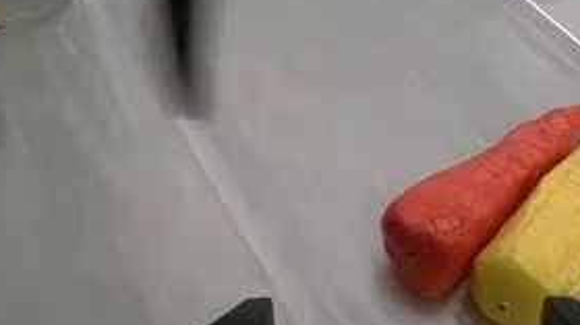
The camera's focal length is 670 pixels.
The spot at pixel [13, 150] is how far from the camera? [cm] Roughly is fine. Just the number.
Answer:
32
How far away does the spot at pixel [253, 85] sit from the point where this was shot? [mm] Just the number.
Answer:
347
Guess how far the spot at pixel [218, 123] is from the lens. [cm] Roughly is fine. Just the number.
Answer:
33
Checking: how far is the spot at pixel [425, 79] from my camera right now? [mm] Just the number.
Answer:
350
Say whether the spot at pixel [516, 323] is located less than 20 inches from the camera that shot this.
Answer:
Yes
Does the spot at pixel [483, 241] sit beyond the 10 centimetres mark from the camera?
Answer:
Yes
